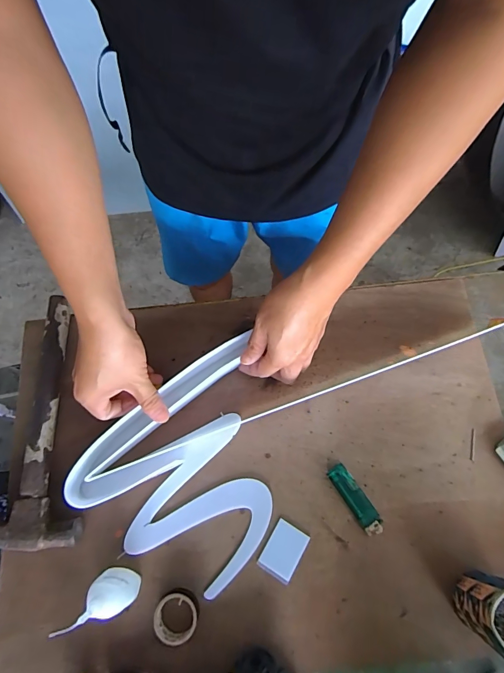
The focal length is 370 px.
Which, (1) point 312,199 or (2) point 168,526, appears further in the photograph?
(1) point 312,199

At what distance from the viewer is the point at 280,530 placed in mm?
420

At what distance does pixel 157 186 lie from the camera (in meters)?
0.556

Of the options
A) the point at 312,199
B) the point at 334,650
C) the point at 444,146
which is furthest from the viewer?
the point at 312,199

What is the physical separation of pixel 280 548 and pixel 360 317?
0.979 ft

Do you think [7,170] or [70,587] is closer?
[7,170]

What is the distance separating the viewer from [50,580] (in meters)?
0.410

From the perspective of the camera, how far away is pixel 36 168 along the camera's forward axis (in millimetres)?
309

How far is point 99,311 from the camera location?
1.156 ft

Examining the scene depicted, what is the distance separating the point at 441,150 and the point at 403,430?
0.309 metres

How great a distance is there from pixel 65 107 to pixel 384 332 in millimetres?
425

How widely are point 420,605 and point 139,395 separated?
1.229 feet

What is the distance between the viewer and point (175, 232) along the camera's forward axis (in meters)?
0.634

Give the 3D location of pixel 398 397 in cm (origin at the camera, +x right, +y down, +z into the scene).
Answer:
(18.4, 7.6, 46.7)

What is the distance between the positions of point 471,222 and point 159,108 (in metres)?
1.291

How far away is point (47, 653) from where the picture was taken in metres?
0.385

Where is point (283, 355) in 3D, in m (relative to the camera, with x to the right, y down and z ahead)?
(0.033, 0.020, 0.393)

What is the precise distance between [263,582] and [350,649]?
0.363ft

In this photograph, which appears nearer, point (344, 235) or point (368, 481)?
point (344, 235)

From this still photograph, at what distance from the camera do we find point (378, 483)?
0.435 m

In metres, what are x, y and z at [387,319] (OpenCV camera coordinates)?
(0.182, -0.023, 0.500)

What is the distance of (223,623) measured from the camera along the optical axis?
0.397 meters

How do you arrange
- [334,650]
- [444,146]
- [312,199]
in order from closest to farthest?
[444,146] → [334,650] → [312,199]
